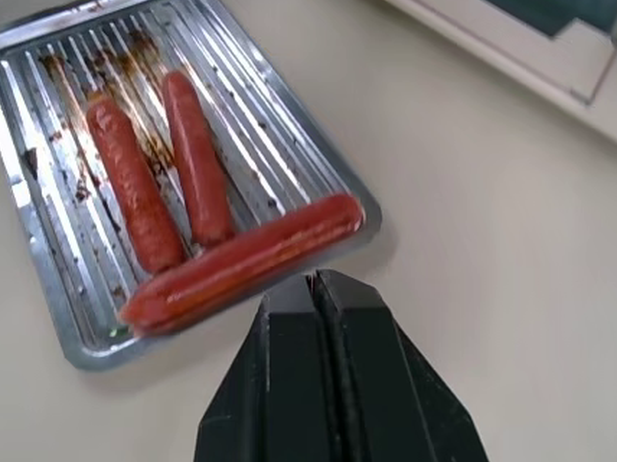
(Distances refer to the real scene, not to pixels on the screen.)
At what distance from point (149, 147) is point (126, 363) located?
0.12 meters

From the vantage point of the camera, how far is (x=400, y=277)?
0.833 feet

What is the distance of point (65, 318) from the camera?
23.0 centimetres

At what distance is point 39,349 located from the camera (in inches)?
9.25

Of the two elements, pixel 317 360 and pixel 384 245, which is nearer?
pixel 317 360

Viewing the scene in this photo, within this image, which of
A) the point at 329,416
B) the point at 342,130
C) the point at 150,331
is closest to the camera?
the point at 329,416

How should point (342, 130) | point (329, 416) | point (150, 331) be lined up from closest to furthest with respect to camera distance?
point (329, 416)
point (150, 331)
point (342, 130)

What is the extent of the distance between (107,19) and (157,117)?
0.10 m

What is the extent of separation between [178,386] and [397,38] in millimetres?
234

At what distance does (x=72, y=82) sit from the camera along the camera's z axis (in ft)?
1.04

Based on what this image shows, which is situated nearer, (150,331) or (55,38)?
(150,331)

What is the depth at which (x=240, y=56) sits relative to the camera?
32.3 centimetres

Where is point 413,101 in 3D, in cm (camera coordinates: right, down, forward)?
(5.7, -7.1, 31.4)

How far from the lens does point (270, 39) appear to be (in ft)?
1.13

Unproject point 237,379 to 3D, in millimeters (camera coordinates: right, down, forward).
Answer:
(-9, 18, 70)

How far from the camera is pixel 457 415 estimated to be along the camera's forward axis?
65mm

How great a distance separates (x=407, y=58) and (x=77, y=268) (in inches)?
8.41

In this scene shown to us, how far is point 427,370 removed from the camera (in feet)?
0.23

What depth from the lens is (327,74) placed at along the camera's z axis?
32.8 cm

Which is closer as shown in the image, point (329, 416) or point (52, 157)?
point (329, 416)

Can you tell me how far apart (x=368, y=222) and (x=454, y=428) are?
18.5 centimetres

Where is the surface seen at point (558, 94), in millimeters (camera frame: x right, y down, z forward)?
(110, -60, 254)

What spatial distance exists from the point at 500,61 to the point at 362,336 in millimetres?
230
